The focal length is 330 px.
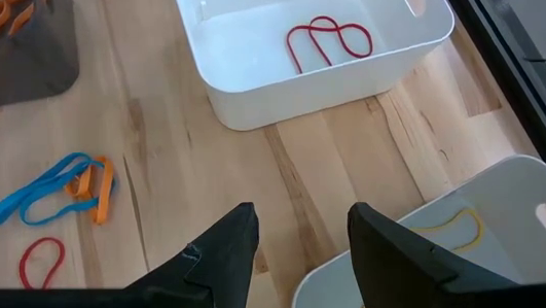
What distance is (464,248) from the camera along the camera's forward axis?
0.270m

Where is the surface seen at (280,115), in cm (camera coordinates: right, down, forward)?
(0.6, -3.2, 28.5)

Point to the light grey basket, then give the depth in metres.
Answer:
(508, 263), 0.267 metres

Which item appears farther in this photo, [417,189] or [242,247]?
[417,189]

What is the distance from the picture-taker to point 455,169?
0.978 ft

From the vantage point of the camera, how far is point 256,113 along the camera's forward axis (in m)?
0.262

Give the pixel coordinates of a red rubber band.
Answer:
[327,29]

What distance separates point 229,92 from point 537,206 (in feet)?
0.743

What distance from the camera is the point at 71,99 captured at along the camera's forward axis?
0.964ft

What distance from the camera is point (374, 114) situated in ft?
1.021

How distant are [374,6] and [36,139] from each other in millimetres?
329

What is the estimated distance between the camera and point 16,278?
0.242 metres

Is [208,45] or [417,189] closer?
[417,189]

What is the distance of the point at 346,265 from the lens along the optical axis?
260 mm

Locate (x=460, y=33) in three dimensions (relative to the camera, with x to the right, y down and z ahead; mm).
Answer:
(197, -127, 352)

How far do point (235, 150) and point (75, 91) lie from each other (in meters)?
0.152

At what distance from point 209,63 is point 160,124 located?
0.071 metres

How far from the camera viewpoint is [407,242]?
0.251ft

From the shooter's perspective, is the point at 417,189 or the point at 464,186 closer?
the point at 464,186
